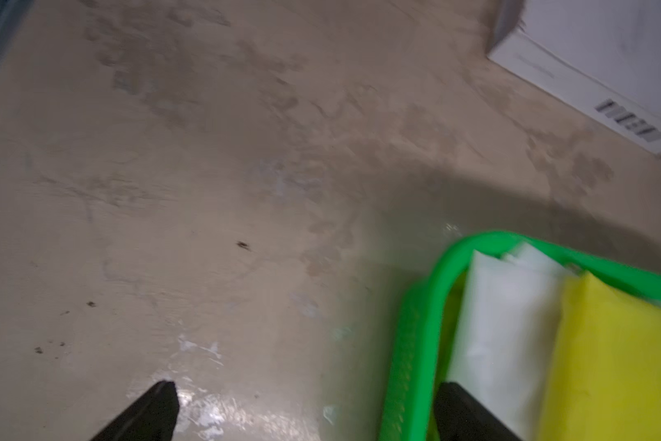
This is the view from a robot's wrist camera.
The raincoat at pixel 632,384 - right of the hand or not? Return a boolean.
True
Along the line the hand is pointing, how far ahead of the fingertips does the raincoat at pixel 632,384 lie in meters? Tell me briefly.
The approach depth from the fingertips to the raincoat at pixel 632,384 is about 0.054 m.
